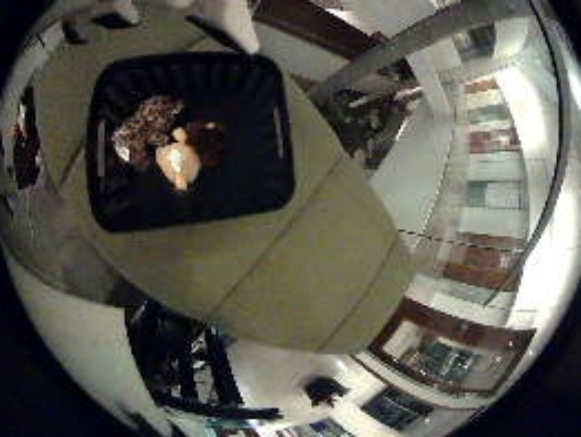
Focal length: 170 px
### How far back from the lens is the point at <301, 63>?
Options: 3395 mm | 6294 mm
3395 mm

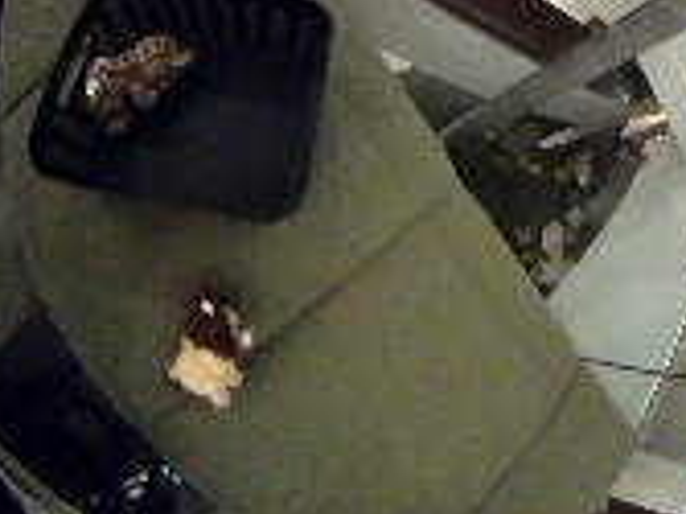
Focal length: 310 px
### How far back from the lens is the point at <207, 248>?
Options: 930 mm | 476 mm | 244 mm | 125 mm
476 mm

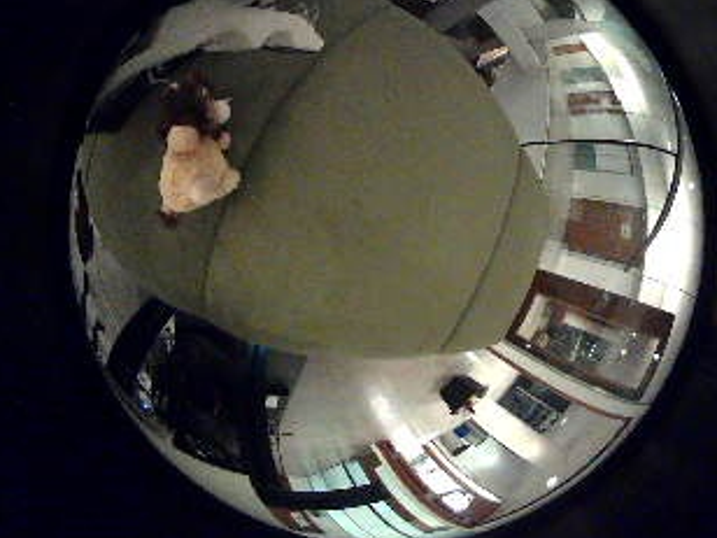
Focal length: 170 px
### How far back from the lens is the point at <355, 126>?
Options: 193 mm | 273 mm | 137 mm | 97 mm
193 mm

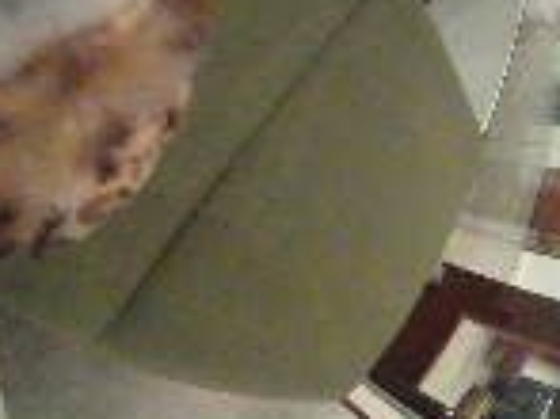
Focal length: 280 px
### How far back from the lens is the point at <200, 104>?
Options: 95 mm | 192 mm | 273 mm | 135 mm
273 mm

